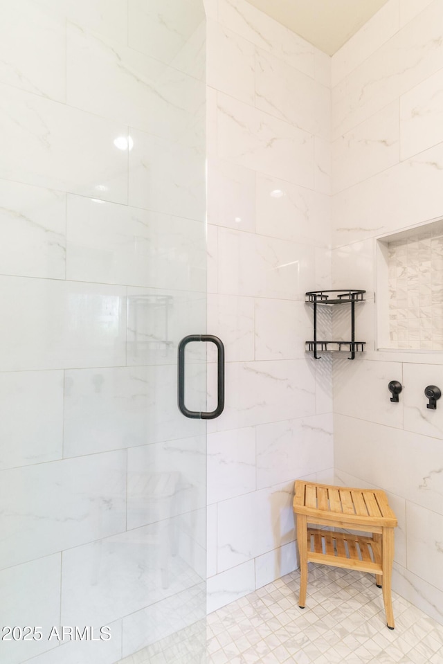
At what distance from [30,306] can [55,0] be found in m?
0.72

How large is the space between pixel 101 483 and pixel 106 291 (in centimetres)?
50

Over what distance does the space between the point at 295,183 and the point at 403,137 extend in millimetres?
466

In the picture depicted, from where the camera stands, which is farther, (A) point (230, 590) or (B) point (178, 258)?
(A) point (230, 590)

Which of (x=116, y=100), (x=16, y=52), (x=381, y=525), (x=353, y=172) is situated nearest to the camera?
(x=16, y=52)

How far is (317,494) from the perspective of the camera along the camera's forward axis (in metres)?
1.39

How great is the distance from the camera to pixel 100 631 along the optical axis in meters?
0.83

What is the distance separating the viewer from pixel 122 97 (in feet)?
2.79

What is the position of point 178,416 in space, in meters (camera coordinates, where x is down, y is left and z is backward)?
(0.27, 0.13, -1.01)

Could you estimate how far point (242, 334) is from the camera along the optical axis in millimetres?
1377

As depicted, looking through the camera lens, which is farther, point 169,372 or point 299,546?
point 299,546

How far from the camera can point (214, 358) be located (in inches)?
51.2

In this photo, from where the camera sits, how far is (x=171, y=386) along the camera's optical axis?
974mm

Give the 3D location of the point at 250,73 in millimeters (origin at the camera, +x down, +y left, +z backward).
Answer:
(-1140, -127, -1411)

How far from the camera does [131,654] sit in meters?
0.87

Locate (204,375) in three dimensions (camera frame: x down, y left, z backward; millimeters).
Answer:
(157, 61, -1151)

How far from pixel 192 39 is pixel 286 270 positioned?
913 millimetres

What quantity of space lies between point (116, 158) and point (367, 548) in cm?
168

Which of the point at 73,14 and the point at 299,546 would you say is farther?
the point at 299,546

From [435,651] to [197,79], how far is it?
211cm

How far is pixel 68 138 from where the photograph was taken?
764mm

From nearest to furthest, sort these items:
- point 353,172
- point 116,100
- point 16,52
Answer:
point 16,52 < point 116,100 < point 353,172

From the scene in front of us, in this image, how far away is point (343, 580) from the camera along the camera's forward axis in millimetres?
1405
